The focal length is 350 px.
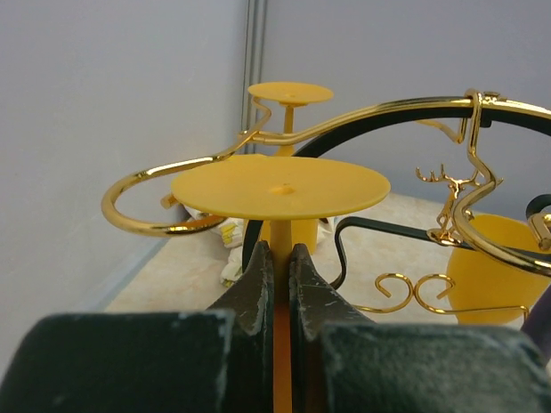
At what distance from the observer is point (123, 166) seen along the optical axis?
431 mm

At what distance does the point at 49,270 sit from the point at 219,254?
20.6 cm

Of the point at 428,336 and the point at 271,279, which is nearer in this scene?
the point at 428,336

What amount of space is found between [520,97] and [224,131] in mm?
572

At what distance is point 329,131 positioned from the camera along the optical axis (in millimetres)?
205

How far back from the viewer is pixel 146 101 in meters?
0.445

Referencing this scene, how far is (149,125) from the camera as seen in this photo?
1.511ft

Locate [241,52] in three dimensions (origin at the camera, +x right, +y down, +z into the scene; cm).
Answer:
(-6.8, -31.2, 70.4)

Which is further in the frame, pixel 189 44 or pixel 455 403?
pixel 189 44

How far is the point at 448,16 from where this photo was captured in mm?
615

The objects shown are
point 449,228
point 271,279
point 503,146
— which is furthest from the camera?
point 503,146

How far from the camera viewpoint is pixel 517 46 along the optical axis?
1.993 feet

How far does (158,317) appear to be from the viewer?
3.5 cm

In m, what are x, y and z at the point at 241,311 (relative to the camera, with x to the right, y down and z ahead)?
(-0.008, 0.024, 0.079)

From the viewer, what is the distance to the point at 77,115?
1.127 feet

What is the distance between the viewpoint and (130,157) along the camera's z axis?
1.435 feet

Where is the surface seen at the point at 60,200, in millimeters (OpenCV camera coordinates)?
(-213, -6, 347)

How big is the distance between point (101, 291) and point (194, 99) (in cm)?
32.1

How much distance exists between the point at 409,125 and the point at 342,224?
0.561 m

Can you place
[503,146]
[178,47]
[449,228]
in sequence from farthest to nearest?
[503,146] → [178,47] → [449,228]

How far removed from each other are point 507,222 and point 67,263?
453 millimetres

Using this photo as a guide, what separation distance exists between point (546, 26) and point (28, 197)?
801 millimetres

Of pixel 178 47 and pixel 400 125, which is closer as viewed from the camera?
pixel 178 47
